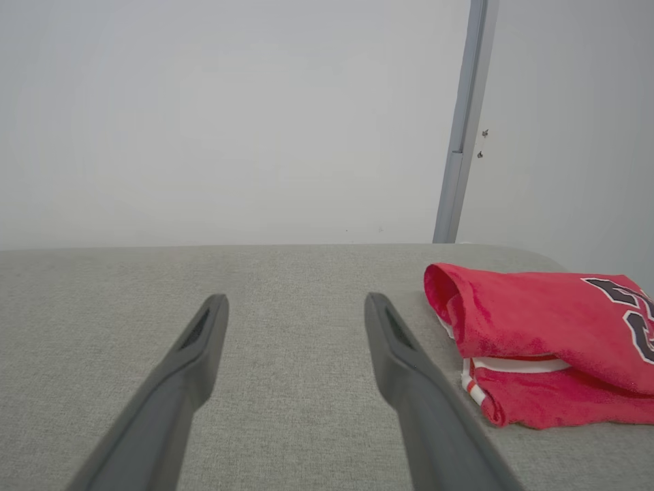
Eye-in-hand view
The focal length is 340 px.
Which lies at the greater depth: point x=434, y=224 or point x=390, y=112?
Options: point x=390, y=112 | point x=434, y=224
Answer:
point x=434, y=224
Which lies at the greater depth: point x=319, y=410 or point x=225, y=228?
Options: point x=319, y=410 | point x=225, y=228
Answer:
point x=225, y=228
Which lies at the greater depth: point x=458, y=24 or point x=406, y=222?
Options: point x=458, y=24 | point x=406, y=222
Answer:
point x=406, y=222
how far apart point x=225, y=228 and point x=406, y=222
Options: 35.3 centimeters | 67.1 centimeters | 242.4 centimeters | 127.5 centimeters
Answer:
35.3 centimeters
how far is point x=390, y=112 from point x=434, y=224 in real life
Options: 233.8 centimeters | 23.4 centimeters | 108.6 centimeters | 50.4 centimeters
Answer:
23.4 centimeters
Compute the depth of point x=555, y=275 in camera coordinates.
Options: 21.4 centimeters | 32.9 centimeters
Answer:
32.9 centimeters
